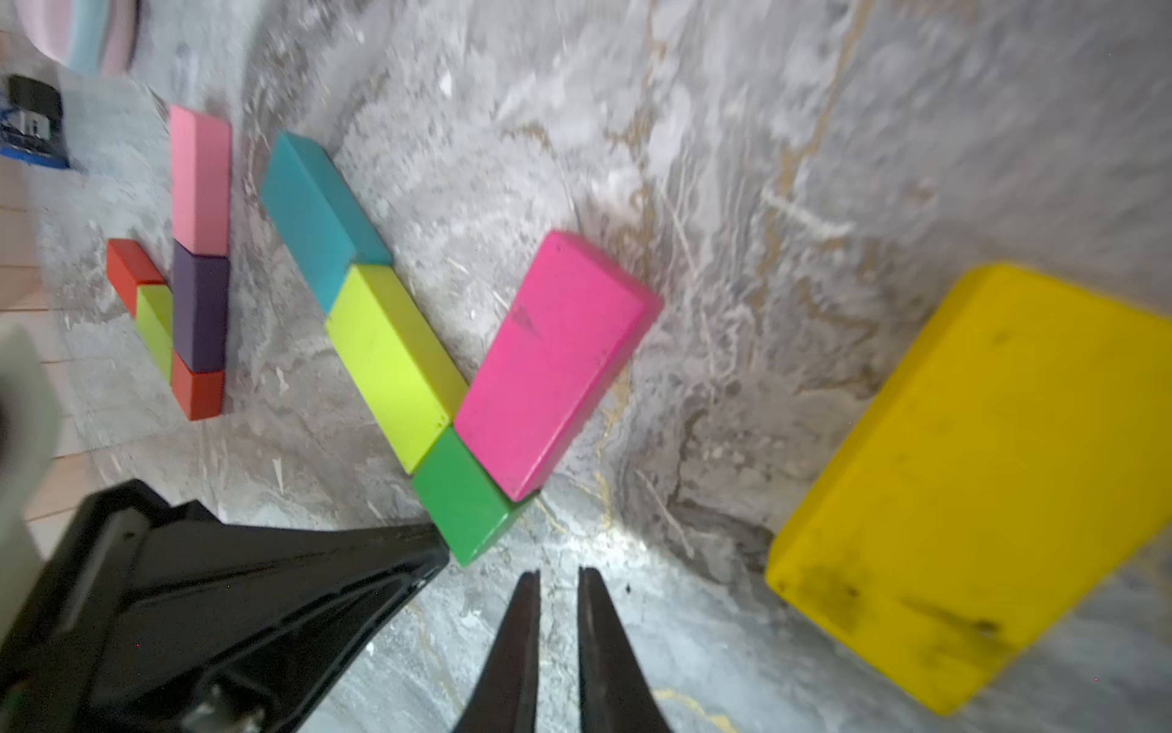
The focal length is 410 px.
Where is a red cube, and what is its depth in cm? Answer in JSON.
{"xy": [198, 393], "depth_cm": 23.3}
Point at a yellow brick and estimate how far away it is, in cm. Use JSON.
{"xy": [978, 476], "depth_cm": 6.0}
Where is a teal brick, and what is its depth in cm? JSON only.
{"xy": [317, 216], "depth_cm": 14.2}
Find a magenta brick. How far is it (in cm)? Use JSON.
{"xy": [552, 361], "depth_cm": 9.8}
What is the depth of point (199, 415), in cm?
24.0
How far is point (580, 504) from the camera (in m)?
0.117
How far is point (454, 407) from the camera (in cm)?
12.2
